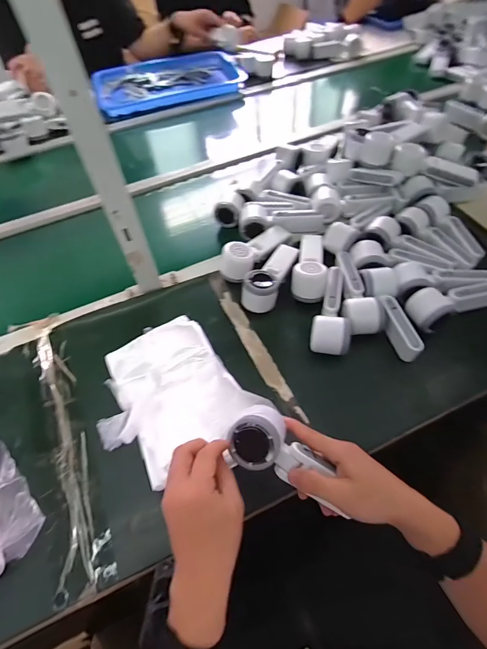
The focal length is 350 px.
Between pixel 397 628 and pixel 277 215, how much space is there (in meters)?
0.70

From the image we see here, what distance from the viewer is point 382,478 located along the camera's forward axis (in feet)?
1.20

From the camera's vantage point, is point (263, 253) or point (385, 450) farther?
point (385, 450)

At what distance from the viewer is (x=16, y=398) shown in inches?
21.77

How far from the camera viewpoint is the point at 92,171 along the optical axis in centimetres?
46.0

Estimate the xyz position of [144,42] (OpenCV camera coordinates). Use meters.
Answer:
(-0.372, -1.055, 1.347)

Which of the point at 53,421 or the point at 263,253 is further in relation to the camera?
the point at 263,253

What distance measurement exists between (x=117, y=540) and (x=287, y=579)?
0.30 meters

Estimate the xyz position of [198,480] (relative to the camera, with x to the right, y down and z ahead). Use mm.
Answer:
(-42, 146, 327)

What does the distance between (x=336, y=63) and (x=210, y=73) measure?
1.420 ft

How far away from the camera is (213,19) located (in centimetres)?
122.8

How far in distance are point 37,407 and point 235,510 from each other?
37.6 centimetres

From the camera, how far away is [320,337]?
1.785 feet

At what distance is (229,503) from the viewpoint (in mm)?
331

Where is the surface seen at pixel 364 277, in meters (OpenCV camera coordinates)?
(0.202, -0.078, 0.593)

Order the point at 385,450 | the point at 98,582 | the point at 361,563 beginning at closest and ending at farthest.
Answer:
1. the point at 98,582
2. the point at 361,563
3. the point at 385,450

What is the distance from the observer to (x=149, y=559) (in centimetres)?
41.4

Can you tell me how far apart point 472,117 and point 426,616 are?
3.469 feet

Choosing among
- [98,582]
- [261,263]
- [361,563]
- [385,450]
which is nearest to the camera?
[98,582]

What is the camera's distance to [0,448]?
47.8cm

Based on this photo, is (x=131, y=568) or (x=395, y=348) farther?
(x=395, y=348)

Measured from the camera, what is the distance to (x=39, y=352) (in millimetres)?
595

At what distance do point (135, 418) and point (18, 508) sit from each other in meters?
0.18
